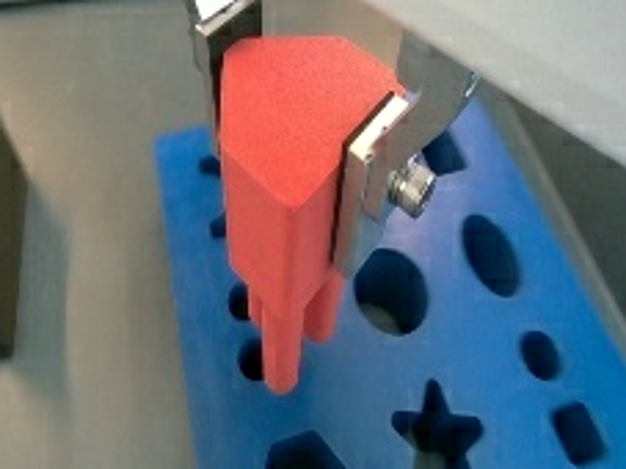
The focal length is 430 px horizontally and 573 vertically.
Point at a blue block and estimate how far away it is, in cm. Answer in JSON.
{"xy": [478, 404], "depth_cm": 21.9}
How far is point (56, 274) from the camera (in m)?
0.300
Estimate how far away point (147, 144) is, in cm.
35.2
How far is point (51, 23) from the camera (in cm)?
41.1
